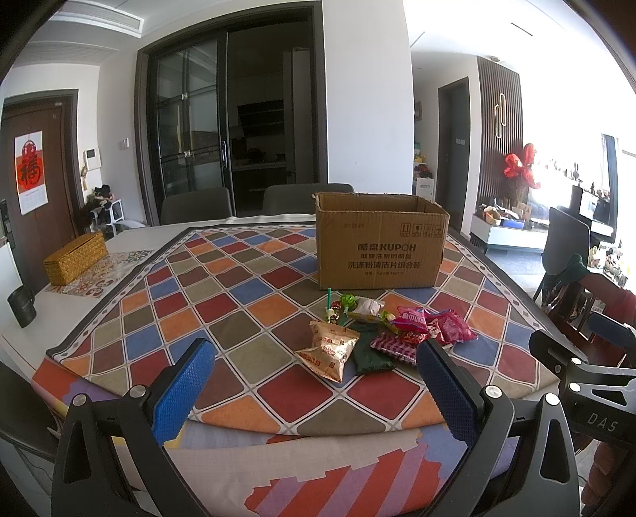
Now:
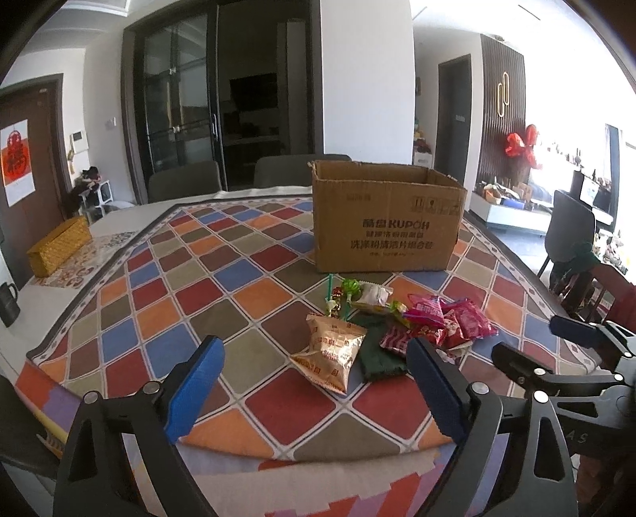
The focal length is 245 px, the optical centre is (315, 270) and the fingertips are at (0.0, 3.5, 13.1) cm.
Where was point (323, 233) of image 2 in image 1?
[324, 256]
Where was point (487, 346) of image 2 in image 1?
[467, 349]
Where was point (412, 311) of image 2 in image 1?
[399, 319]
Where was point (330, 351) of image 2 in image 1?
[328, 347]
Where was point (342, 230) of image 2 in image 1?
[340, 253]
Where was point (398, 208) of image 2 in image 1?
[388, 234]
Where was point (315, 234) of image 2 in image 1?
[318, 257]
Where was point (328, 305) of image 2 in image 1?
[328, 313]
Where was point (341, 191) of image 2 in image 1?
[339, 220]
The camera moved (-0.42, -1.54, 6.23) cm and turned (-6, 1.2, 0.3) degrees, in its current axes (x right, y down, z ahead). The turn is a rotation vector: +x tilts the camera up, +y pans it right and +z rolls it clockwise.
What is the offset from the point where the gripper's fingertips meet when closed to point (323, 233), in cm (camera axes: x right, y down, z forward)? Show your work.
Same point in image 1: (324, 256)
Lens distortion: small
Corrected for the turn = (324, 256) rotated by (6, -1.2, -0.3) degrees = (319, 230)
Parallax in x = 319 - 323 = -4 px, too small to triangulate
Depth by eye ≈ 34.3 cm
Right of the camera = (x - centre x) * depth / focal length = (323 - 315) * 34.3 / 245 = 1.1 cm
Down from the camera = (y - centre y) * depth / focal length = (233 - 270) * 34.3 / 245 = -5.2 cm
From the fingertips = (right, down, depth) - fingertips = (1.1, -5.2, 34.3) - (0.0, 3.5, 13.1) = (1.1, -8.7, 21.2) cm
If I closed now, would that point be between the fingertips? no
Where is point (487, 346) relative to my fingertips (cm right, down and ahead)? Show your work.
Same point in image 1: (467, 349)
Lens distortion: too large to triangulate
Depth by eye ≈ 24.5 cm
Right of the camera ≈ 22.2 cm
Down from the camera ≈ 9.8 cm
From the fingertips = (right, down, depth) - fingertips = (22.2, 9.8, 24.5) - (0.0, 3.5, 13.1) = (22.2, 6.3, 11.4) cm
If I closed now, would that point be between the fingertips? no
